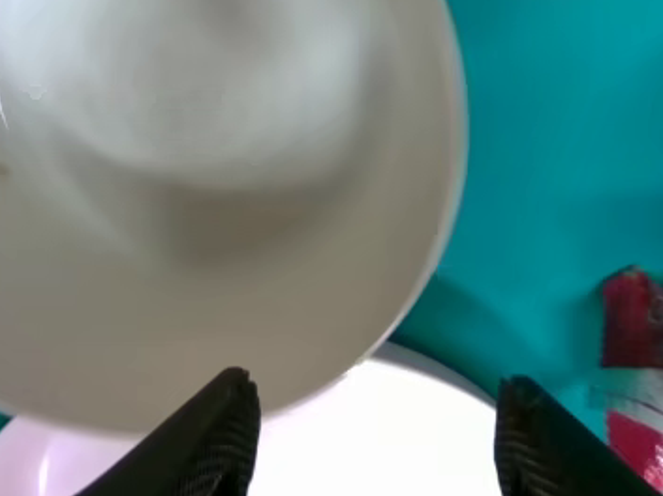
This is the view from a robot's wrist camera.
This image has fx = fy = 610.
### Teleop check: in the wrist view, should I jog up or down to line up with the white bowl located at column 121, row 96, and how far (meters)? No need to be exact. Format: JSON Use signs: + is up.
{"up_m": 0.03}

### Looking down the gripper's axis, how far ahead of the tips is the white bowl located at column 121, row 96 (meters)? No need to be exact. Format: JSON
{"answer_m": 0.06}

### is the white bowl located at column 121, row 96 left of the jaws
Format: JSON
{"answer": true}

